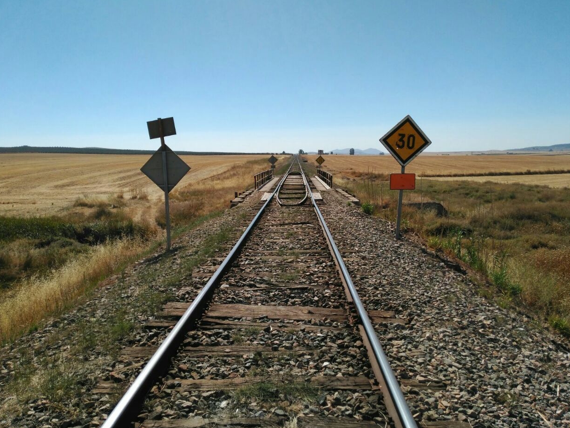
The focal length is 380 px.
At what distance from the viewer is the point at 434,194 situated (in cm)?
2516

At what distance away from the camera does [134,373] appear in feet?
10.7

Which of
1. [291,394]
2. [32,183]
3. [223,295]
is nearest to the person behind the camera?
[291,394]

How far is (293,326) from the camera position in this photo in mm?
4142

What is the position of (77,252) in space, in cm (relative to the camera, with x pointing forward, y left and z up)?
(1154, 625, -117)

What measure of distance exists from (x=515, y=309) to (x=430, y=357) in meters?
2.02

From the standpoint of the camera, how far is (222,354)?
11.7 feet

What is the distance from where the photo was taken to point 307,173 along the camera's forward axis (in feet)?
122

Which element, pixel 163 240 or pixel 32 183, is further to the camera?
pixel 32 183

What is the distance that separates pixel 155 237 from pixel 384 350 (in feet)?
35.7

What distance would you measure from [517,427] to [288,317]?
2.35 metres

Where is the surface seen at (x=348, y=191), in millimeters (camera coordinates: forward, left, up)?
(20859, -3473, 1229)

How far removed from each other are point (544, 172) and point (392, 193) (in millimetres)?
49101

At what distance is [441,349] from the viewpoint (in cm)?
367

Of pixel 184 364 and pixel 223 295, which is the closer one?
pixel 184 364

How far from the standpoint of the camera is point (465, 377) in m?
3.21

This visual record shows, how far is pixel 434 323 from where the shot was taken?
426 cm

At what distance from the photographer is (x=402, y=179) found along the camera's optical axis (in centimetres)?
841

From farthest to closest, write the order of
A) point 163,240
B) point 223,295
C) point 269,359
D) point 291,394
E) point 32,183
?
point 32,183
point 163,240
point 223,295
point 269,359
point 291,394

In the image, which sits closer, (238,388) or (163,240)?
(238,388)

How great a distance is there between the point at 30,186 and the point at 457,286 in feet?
136

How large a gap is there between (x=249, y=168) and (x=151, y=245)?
4327cm

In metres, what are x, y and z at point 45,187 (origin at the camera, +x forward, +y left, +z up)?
(36.06, 22.51, 2.51)
